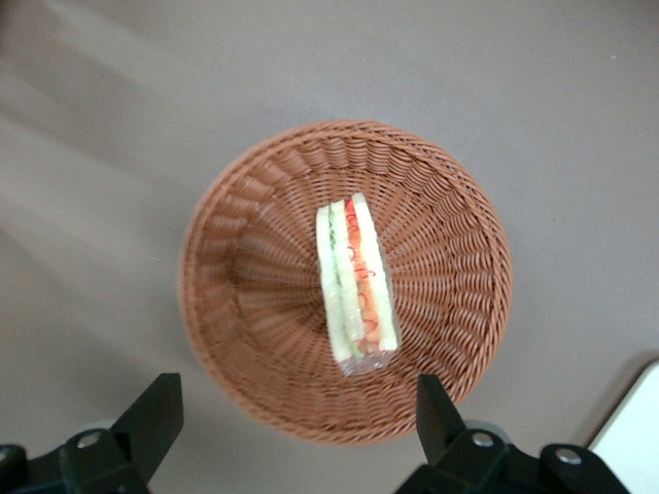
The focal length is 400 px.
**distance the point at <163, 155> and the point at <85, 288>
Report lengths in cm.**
About 16.2 centimeters.

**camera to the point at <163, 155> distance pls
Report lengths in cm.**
39.4 centimeters from the camera.

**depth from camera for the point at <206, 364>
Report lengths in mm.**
About 367 millimeters from the camera.

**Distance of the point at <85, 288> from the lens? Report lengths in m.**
Its depth is about 0.413 meters.

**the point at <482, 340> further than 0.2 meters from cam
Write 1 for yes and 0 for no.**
1

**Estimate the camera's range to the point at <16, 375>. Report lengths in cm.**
42.7 centimeters or so.

